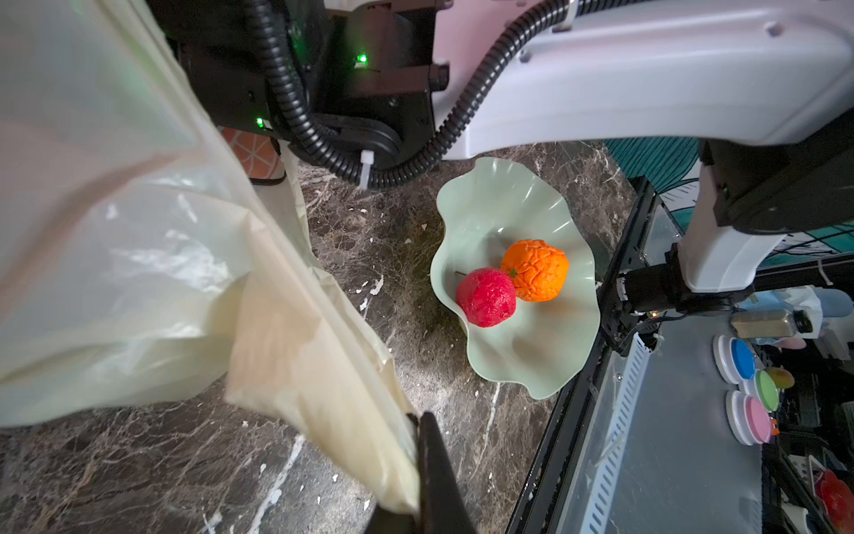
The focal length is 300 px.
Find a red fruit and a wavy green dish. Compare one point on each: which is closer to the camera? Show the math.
Red fruit: pixel (485, 292), depth ≈ 27.8 cm
Wavy green dish: pixel (499, 206), depth ≈ 35.3 cm
Compare the depths: 27.8 < 35.3
Closer: red fruit
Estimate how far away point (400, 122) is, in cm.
12.8
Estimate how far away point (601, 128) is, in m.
0.138
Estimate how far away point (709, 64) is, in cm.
11.2
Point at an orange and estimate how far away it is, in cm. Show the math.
Location: (535, 264)
Edges: (504, 255), (562, 286)
Apparent size = √((562 − 504)² + (286 − 255)²) = 66 px
Actual size ≈ 6.7 cm
Distance = focal length × actual size ÷ apparent size = 300 × 6.7 ÷ 66 = 30.5 cm
